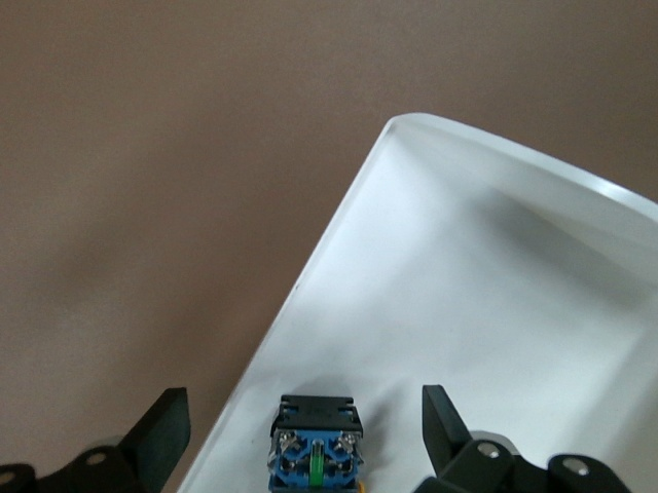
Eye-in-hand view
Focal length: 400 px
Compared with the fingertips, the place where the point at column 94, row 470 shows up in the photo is lower.
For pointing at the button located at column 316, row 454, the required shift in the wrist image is down.
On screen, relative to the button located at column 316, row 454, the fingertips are higher.
